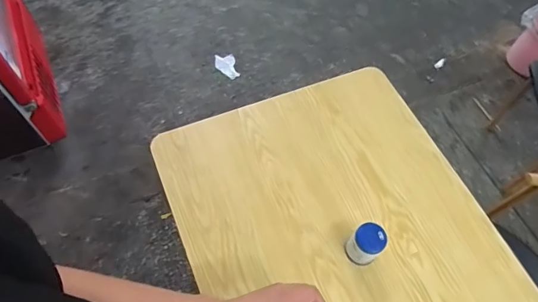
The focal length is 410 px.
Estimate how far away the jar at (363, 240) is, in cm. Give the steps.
Endpoints: (349, 259), (382, 227)
True size: about 8.5 cm
Apparent size = sqrt((382 - 349)^2 + (259 - 227)^2) = 46 px
Depth = focal length * true size / apparent size = 410 * 8.5 / 46 = 75.8 cm
